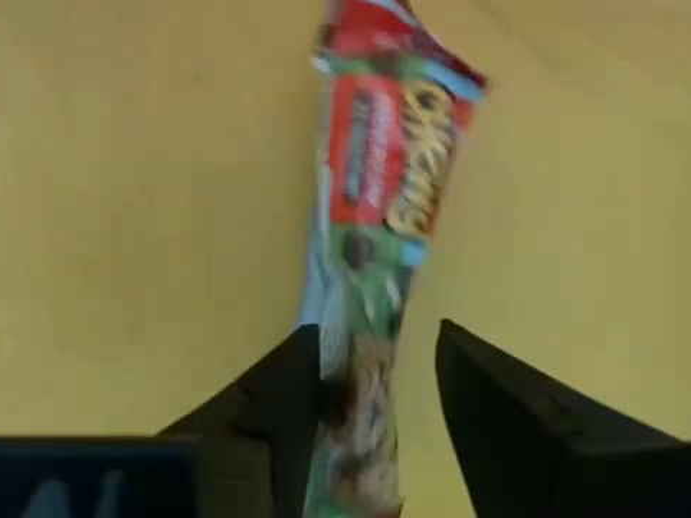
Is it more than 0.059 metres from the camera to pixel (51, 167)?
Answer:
yes
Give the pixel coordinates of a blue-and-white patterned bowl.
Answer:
can't see any blue-and-white patterned bowl
